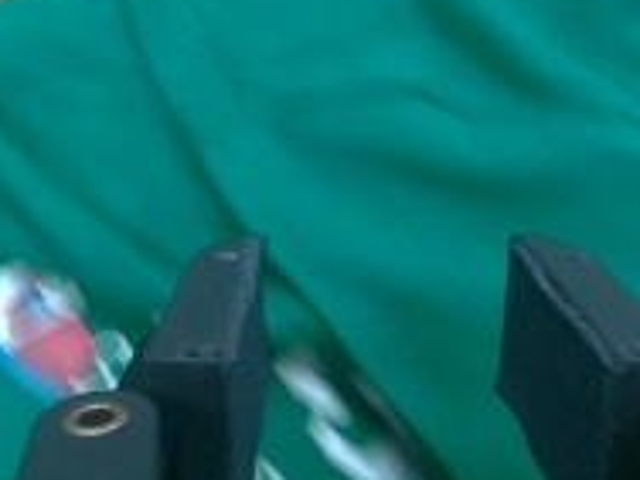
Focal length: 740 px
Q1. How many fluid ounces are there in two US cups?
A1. 16 fluid ounces

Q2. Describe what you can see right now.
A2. My two dark gripper fingers are open in front of a wrinkled green cloth, with a few indistinct items at the left and bottom.

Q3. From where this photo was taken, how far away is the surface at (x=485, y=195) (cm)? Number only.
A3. 16.0

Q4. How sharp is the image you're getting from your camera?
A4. It is rather soft, and the small items near the bottom and left are badly blurred.

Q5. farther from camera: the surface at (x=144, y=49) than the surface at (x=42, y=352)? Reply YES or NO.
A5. YES

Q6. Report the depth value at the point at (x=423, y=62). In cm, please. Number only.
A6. 18.1

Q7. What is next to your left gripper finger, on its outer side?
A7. An unclear item with red, white and blue on it is just to the left of that finger.

